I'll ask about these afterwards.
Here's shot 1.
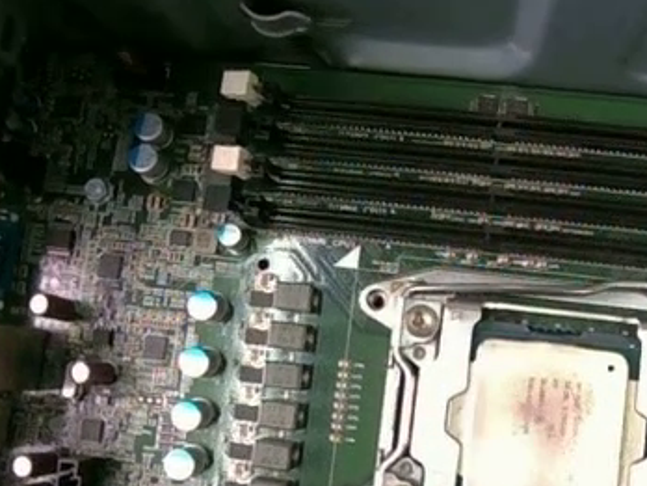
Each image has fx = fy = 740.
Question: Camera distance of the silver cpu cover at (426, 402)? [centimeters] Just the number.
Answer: 18.4

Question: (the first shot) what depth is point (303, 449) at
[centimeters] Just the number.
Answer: 19.2

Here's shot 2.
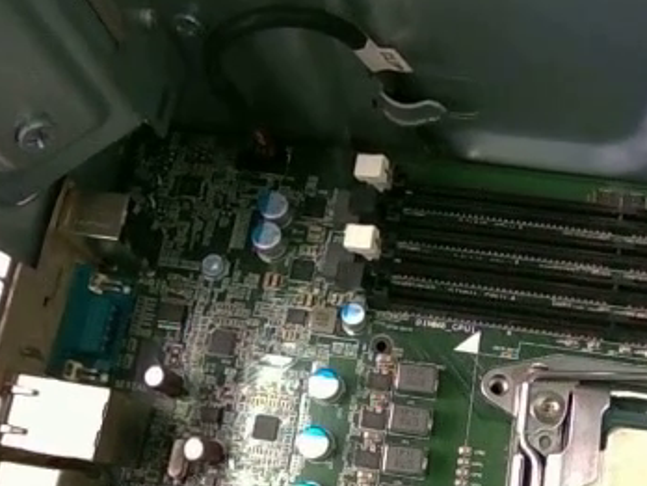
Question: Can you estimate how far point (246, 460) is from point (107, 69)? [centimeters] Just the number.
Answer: 10.0

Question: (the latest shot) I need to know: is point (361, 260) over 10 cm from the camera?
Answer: yes

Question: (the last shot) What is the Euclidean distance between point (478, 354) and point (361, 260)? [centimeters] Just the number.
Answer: 4.0

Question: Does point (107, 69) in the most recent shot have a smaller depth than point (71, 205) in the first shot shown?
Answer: yes

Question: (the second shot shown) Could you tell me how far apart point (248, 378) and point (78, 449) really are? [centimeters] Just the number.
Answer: 4.7

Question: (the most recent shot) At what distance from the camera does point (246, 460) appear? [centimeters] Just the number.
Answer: 19.0

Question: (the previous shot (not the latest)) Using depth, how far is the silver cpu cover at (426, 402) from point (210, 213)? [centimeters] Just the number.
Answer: 7.9

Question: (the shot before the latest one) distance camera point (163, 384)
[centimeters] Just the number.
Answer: 20.2

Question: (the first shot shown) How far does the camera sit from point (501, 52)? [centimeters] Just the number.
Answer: 19.4

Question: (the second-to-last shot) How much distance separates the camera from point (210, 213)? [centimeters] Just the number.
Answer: 20.9

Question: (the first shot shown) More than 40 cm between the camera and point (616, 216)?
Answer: no

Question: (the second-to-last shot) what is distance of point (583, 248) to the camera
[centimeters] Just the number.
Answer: 18.7

